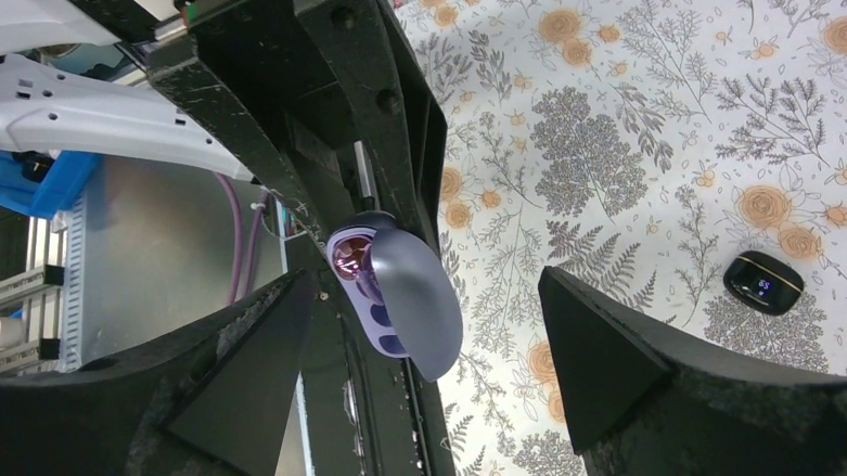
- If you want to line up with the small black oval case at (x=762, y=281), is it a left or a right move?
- Right!
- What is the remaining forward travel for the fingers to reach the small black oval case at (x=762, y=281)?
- 0.13 m ahead.
